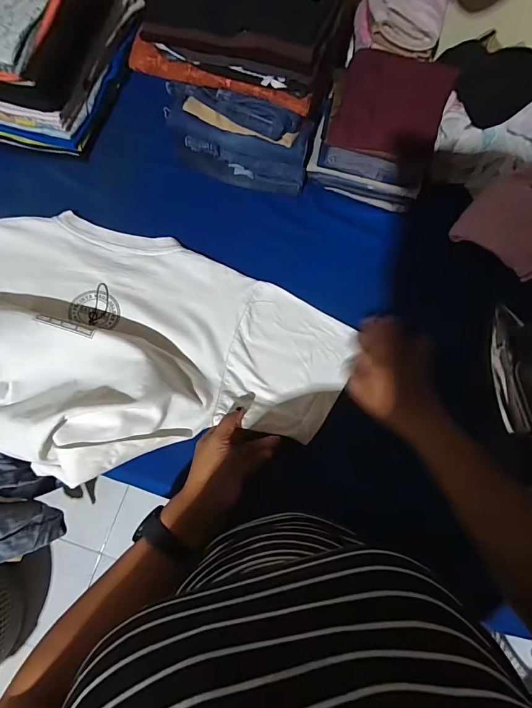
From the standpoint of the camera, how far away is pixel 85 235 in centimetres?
55.0

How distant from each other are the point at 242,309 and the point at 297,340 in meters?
0.094

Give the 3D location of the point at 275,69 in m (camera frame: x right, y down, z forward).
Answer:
(0.012, -0.347, 0.437)

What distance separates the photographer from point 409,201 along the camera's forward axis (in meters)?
0.549

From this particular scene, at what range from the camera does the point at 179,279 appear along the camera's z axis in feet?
1.793

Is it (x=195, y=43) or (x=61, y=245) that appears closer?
(x=195, y=43)

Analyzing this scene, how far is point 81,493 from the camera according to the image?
122.7 centimetres

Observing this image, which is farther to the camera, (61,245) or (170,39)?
(61,245)

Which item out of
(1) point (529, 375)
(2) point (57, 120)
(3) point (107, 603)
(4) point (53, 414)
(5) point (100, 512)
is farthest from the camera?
(5) point (100, 512)

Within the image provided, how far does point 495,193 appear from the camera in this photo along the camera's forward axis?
530 mm

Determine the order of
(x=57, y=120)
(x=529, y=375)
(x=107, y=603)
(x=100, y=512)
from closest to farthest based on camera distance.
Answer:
(x=107, y=603), (x=529, y=375), (x=57, y=120), (x=100, y=512)

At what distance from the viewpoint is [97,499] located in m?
1.252

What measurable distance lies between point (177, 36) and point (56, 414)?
463mm

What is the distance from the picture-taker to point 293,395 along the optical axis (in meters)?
0.494

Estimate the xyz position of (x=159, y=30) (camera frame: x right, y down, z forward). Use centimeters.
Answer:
(-12.7, -38.6, 42.7)

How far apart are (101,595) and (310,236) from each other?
22.15 inches

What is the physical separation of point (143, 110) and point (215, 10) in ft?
0.705

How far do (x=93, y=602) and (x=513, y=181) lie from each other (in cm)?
72.3

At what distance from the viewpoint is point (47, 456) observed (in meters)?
0.406

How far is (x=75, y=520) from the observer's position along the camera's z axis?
1.222 metres

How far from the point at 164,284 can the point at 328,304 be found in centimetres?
28.1

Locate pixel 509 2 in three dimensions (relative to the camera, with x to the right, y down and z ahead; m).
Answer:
(0.378, -0.547, 0.558)

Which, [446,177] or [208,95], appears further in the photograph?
[446,177]
